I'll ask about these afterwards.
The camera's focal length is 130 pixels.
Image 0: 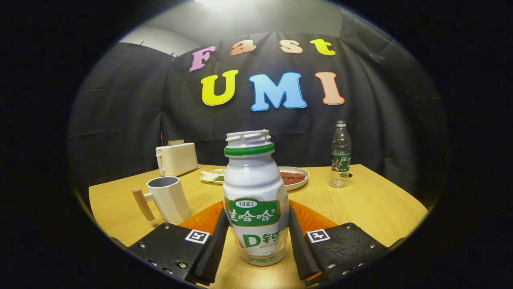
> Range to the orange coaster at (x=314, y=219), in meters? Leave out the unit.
0.091
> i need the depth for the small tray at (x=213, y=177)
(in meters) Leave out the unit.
0.484
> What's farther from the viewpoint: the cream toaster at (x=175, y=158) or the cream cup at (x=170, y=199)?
cream toaster
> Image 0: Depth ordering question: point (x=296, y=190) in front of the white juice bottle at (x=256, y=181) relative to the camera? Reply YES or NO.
NO
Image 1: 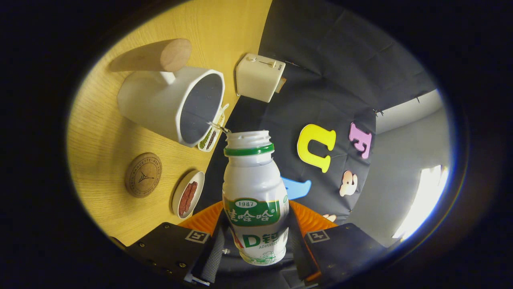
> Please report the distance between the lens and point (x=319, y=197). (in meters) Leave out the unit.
0.742
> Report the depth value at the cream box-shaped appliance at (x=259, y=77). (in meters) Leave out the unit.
0.367
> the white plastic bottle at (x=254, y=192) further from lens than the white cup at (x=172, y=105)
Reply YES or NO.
YES
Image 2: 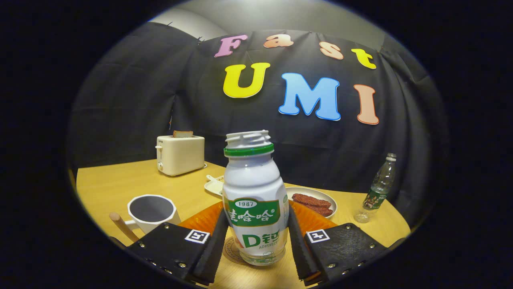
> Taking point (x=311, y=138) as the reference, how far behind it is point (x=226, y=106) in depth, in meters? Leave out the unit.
0.096
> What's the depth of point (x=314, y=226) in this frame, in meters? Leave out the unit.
0.080
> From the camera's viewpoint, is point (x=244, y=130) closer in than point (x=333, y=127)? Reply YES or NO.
NO
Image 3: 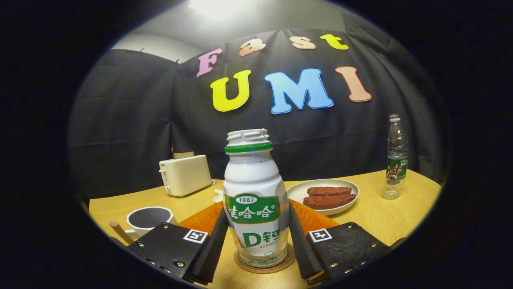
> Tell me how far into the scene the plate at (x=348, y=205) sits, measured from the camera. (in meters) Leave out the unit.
0.205
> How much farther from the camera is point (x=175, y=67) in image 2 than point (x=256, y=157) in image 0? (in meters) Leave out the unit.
0.598
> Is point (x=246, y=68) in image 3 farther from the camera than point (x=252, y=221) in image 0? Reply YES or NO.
YES
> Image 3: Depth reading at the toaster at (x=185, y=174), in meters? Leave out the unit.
0.439
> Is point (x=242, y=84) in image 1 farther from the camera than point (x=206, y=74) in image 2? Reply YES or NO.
NO
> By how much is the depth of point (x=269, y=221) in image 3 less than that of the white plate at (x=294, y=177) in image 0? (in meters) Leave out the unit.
0.352
